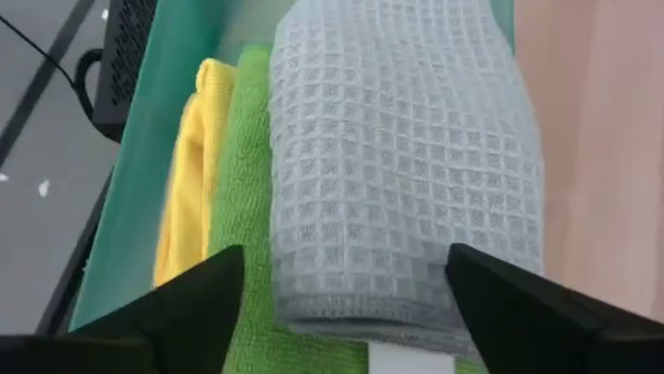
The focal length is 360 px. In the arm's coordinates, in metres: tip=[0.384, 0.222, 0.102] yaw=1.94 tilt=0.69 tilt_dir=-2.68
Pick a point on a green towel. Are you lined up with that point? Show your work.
Green towel: at (242, 219)
Spot straight below the gripper: (349, 263)
Gap right in the image ≈ -0.036 m
Gap up in the image ≈ 0.016 m
Image right, in the arm's axes = (cos(yaw), sin(yaw)) = (cos(1.94), sin(1.94)) = (-0.361, 0.933)
Image up, in the arm's axes = (-sin(yaw), cos(yaw)) = (-0.933, -0.361)
Move = gap right × image right + gap up × image up = -0.036 × (-0.361, 0.933) + 0.016 × (-0.933, -0.361) = (-0.002, -0.039) m
New position = tip + move = (0.384, 0.222) + (-0.002, -0.039) = (0.382, 0.183) m
Length of the move = √((-0.002)² + (-0.039)²) = 0.039 m
Lined up (within 0.02 m)? 0.039 ≥ 0.02, so no
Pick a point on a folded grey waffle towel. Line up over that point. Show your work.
Folded grey waffle towel: at (401, 165)
Spot straight below the gripper: (349, 263)
Gap right in the image ≈ 0.020 m
Gap up in the image ≈ 0.036 m
Image right, in the arm's axes = (cos(yaw), sin(yaw)) = (cos(1.94), sin(1.94)) = (-0.361, 0.933)
Image up, in the arm's axes = (-sin(yaw), cos(yaw)) = (-0.933, -0.361)
Move = gap right × image right + gap up × image up = 0.020 × (-0.361, 0.933) + 0.036 × (-0.933, -0.361) = (-0.041, 0.006) m
New position = tip + move = (0.384, 0.222) + (-0.041, 0.006) = (0.343, 0.228) m
Length of the move = √((-0.041)² + 0.006²) = 0.041 m
Already lined up (within 0.02 m)? 0.041 ≥ 0.02, so no
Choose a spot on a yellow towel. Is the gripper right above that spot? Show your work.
Yellow towel: at (187, 188)
Spot straight below the gripper: (349, 263)
Gap right in the image ≈ -0.073 m
Gap up in the image ≈ 0.042 m
Image right, in the arm's axes = (cos(yaw), sin(yaw)) = (cos(1.94), sin(1.94)) = (-0.361, 0.933)
Image up, in the arm's axes = (-sin(yaw), cos(yaw)) = (-0.933, -0.361)
Move = gap right × image right + gap up × image up = -0.073 × (-0.361, 0.933) + 0.042 × (-0.933, -0.361) = (-0.013, -0.083) m
New position = tip + move = (0.384, 0.222) + (-0.013, -0.083) = (0.371, 0.139) m
Length of the move = √((-0.013)² + (-0.083)²) = 0.084 m
Lined up (within 0.02 m)? 0.084 ≥ 0.02, so no
